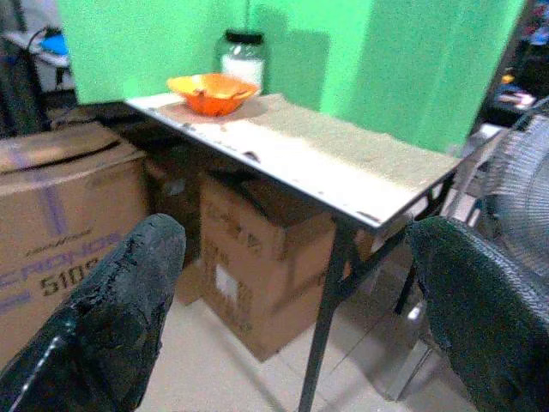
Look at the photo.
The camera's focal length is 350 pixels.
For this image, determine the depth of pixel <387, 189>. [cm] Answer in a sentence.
Measured from the camera, pixel <387, 189> is 52.9 cm away.

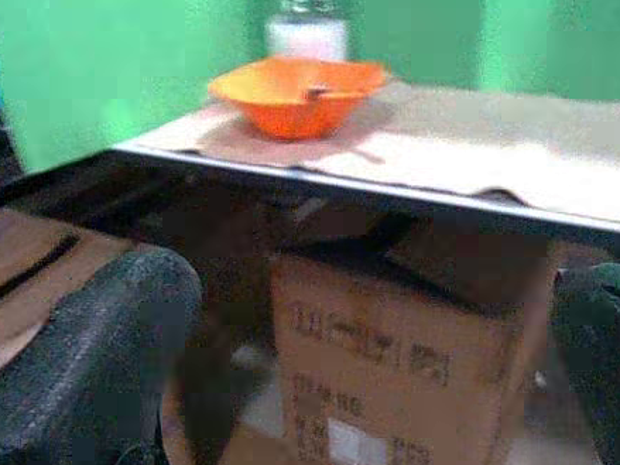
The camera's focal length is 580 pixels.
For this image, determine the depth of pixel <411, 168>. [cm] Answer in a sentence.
Measured from the camera, pixel <411, 168> is 52.5 cm away.

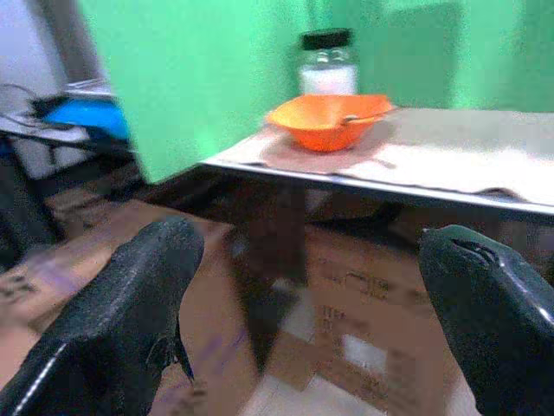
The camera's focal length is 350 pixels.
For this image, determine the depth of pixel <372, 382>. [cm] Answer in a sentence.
Measured from the camera, pixel <372, 382> is 81.3 cm away.

